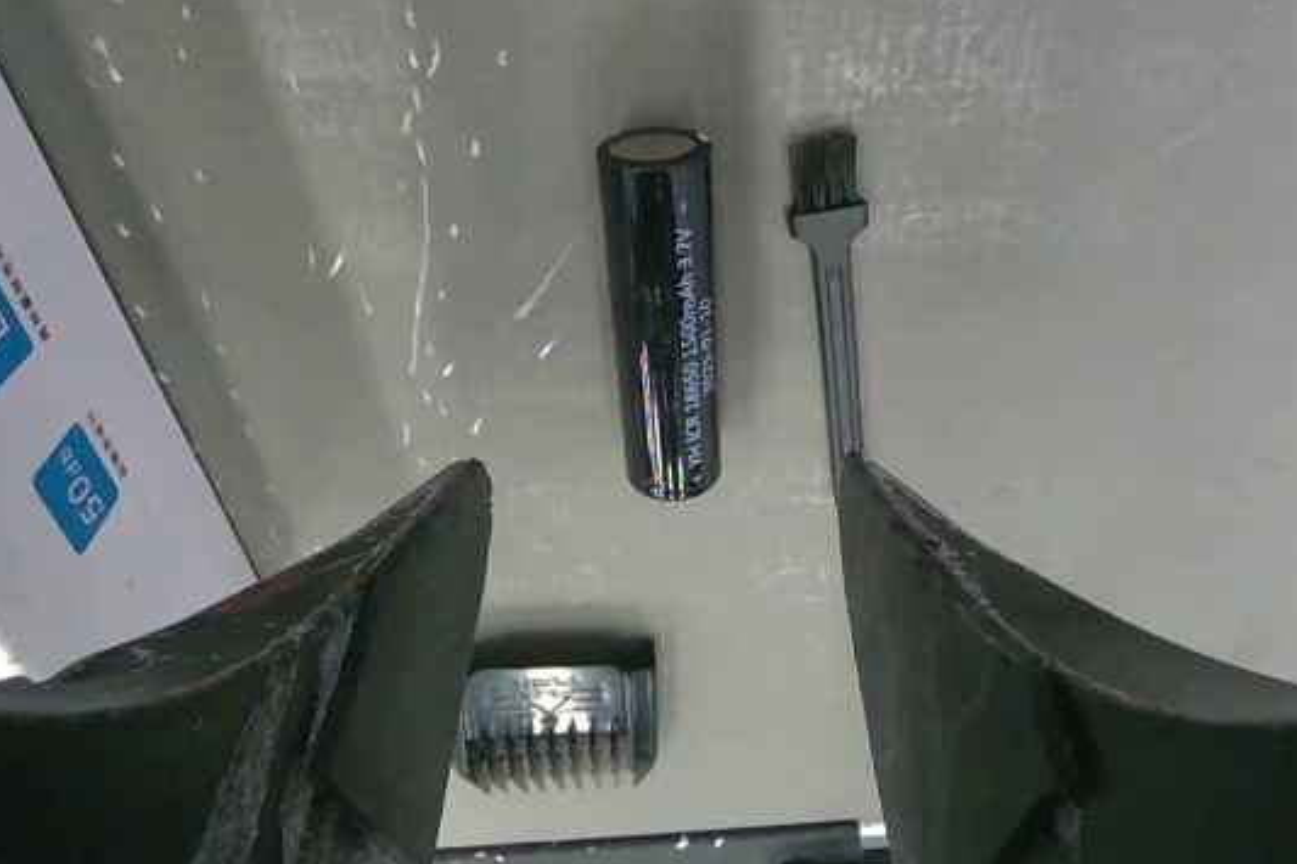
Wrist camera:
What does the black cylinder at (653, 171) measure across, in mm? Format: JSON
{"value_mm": 17}
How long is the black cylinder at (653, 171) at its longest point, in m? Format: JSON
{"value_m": 0.066}
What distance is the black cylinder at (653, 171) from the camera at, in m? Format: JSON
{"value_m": 0.143}
